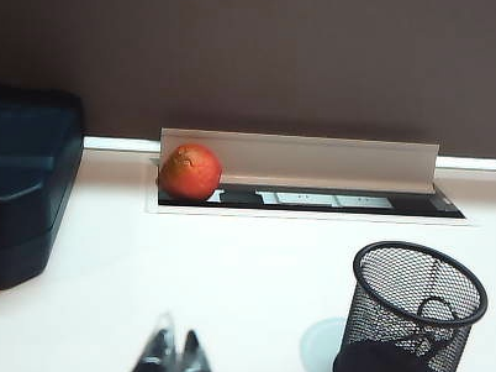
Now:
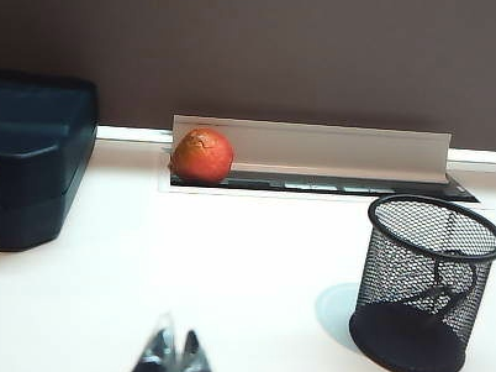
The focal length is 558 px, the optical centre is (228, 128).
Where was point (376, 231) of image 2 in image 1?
[360, 288]
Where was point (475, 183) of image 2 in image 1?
[463, 194]
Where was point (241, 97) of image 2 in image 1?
[230, 107]
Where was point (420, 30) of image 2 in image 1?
[412, 40]
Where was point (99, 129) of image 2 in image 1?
[86, 139]
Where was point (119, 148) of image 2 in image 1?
[106, 159]
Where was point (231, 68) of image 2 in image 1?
[220, 79]
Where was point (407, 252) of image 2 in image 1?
[390, 313]
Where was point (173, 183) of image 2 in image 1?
[161, 202]
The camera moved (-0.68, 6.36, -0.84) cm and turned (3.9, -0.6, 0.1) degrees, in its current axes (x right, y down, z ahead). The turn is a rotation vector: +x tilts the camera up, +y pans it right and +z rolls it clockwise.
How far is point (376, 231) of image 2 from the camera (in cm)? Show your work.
In image 1: (360, 288)
Lens distortion: small
Without the rotation = (360, 288) rotated by (-3.9, 0.6, -0.1) degrees = (370, 330)
Parallax in y = 330 - 231 = 99 px
Pixels from centre = 330 - 128 = 202 px
Depth = (focal length * move down - pixels from centre * move ahead) / parallax = (558 * 6.36 - 202 * (-0.84)) / 99 = (3548.88 - (-169.68)) / 99 = 3718.56 / 99 = 37.6 cm
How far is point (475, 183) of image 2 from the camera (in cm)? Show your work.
In image 1: (463, 194)
Lens distortion: small
Without the rotation = (463, 194) rotated by (-3.9, 0.6, -0.1) degrees = (473, 233)
Parallax in y = 233 - 183 = 50 px
Pixels from centre = 233 - 128 = 105 px
Depth = (focal length * move down - pixels from centre * move ahead) / parallax = (558 * 6.36 - 105 * (-0.84)) / 50 = (3548.88 - (-88.2)) / 50 = 3637.08 / 50 = 72.7 cm
